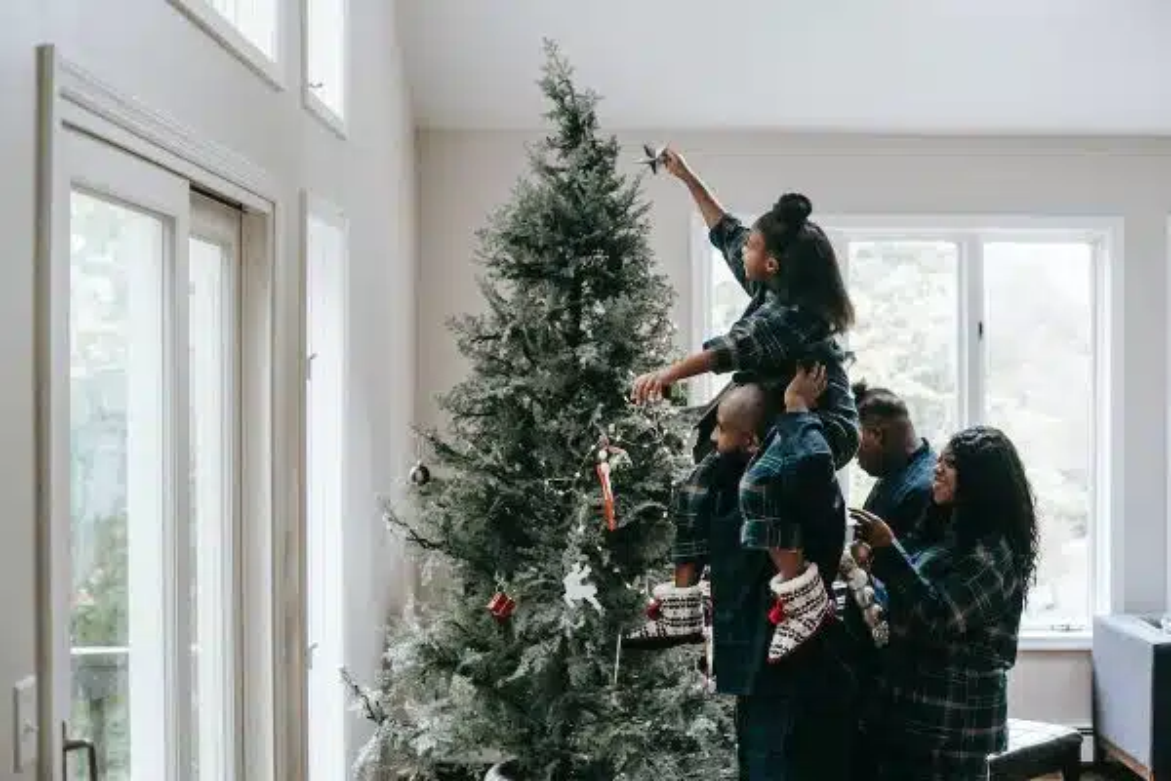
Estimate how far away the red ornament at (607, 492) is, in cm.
234.2
